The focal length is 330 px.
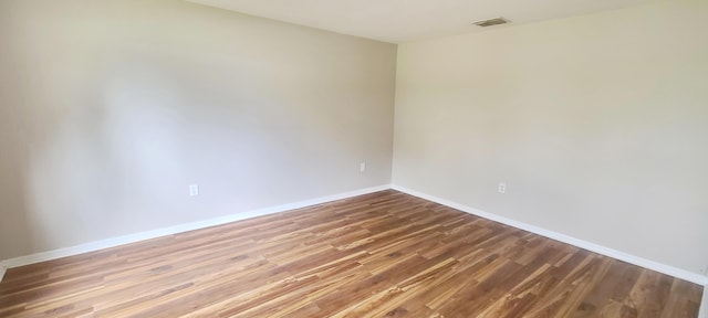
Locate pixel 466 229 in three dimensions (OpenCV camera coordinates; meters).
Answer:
(1.14, 0.72, 3.34)

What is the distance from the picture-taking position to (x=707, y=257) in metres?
2.39

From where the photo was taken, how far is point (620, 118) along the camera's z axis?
268 cm

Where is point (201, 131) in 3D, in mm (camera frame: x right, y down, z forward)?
(-1406, -251, 3031)

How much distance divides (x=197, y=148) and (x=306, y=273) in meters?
1.58

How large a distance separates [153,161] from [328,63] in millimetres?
2067

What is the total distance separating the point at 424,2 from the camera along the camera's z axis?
259cm

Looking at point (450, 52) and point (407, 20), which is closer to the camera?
point (407, 20)

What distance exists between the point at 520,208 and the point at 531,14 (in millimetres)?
1863

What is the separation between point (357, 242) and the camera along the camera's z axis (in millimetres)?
2951

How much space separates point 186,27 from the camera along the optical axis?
2.82 metres

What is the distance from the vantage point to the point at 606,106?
8.99 ft

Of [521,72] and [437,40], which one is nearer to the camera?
[521,72]

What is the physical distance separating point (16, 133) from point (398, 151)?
3.83 metres

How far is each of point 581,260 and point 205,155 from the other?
343 centimetres

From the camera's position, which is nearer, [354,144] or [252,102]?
[252,102]

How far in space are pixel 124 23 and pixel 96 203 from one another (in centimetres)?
144

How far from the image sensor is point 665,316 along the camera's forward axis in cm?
202

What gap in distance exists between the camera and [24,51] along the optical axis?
223cm

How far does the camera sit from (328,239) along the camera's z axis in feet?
9.85

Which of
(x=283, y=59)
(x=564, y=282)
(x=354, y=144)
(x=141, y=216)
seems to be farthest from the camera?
(x=354, y=144)

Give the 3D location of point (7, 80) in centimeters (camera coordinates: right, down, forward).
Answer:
(-233, -53, 220)

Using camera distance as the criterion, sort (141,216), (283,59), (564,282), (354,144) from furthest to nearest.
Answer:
1. (354,144)
2. (283,59)
3. (141,216)
4. (564,282)
